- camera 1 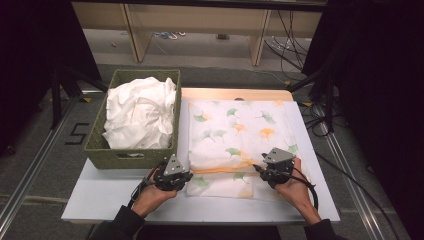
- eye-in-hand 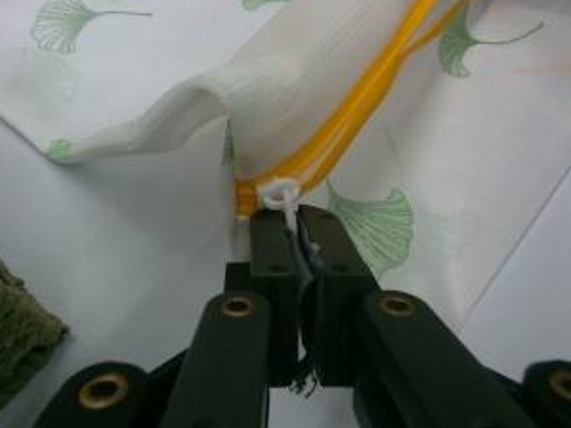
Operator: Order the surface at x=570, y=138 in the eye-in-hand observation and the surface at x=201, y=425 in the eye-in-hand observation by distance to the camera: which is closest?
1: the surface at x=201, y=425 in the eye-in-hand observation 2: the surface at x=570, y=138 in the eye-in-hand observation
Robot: 1
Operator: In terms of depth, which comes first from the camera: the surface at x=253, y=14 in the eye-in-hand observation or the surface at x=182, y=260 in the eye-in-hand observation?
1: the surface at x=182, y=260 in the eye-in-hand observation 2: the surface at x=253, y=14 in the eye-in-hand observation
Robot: 1
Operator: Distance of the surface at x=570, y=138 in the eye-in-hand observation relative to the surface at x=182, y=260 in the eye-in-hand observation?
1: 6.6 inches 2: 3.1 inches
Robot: 1
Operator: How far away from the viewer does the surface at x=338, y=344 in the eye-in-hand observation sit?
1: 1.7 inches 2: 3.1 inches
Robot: 2
